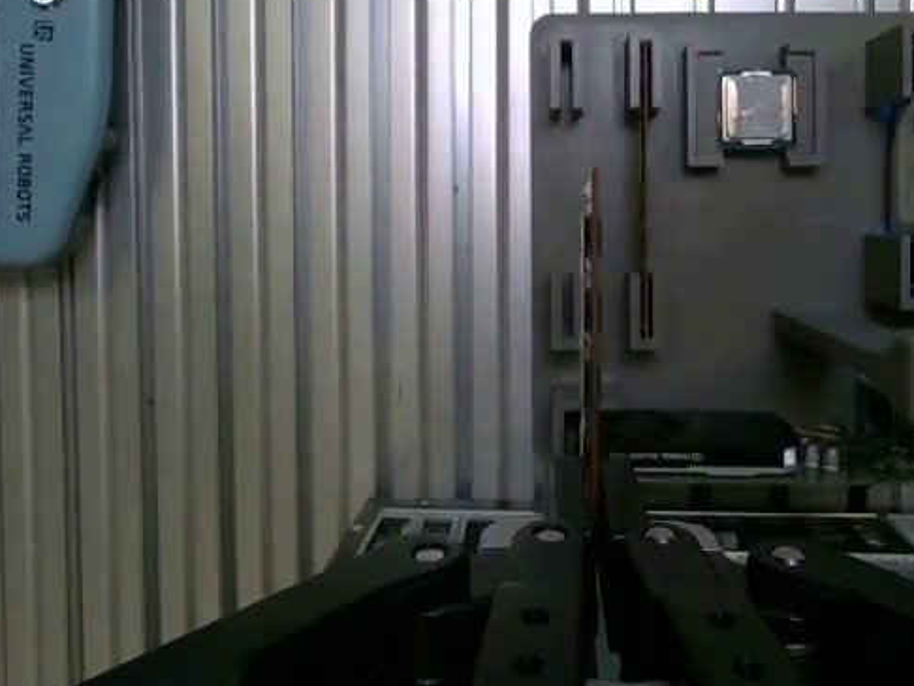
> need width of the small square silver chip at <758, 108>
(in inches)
1.3in
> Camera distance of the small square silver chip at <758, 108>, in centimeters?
Roughly 34.1cm from the viewpoint.
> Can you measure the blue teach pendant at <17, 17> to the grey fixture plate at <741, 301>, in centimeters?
Looks like 35.3cm.
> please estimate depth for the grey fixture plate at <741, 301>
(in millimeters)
The grey fixture plate at <741, 301> sits about 356mm away.
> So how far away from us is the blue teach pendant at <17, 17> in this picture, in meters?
The blue teach pendant at <17, 17> sits about 0.324m away.
